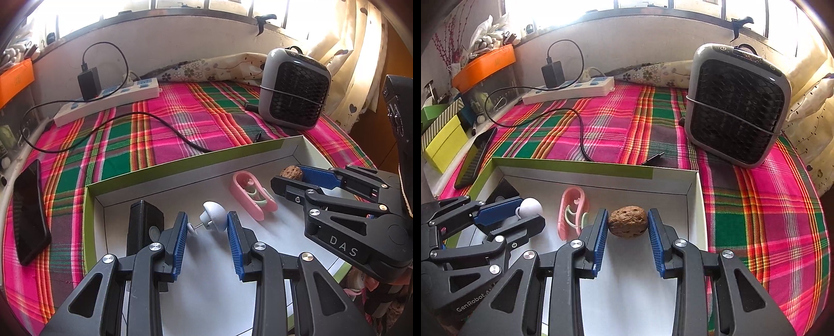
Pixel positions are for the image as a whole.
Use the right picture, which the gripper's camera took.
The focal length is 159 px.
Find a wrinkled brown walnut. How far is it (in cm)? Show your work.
Location: (628, 224)
Edge pixels: (626, 206), (629, 237)
Apparent size = sqrt((629 - 626)^2 + (237 - 206)^2) = 31 px
Actual size: about 2.2 cm
Depth = focal length * actual size / apparent size = 159 * 2.2 / 31 = 11.3 cm
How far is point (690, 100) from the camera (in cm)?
15.3
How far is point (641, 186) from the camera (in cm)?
14.1
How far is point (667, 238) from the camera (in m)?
0.080
